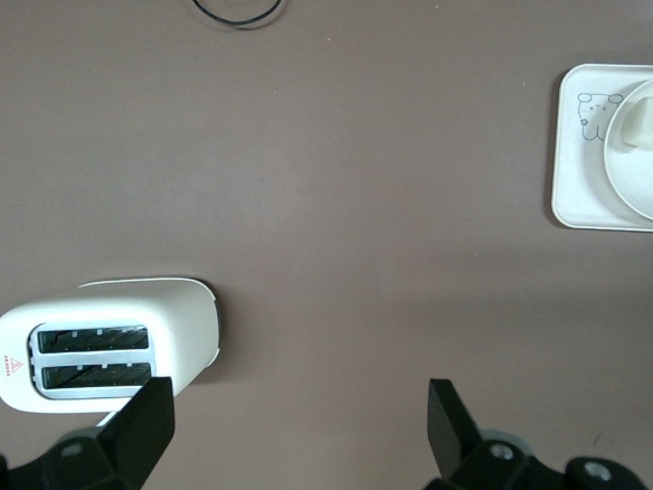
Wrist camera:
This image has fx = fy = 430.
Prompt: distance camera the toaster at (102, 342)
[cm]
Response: 53.2

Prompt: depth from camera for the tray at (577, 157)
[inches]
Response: 23.1

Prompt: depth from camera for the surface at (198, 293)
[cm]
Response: 59.1

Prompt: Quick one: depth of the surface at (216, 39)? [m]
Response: 0.607

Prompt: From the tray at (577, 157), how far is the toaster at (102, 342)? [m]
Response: 0.667

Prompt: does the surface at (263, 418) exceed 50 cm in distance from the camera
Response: yep

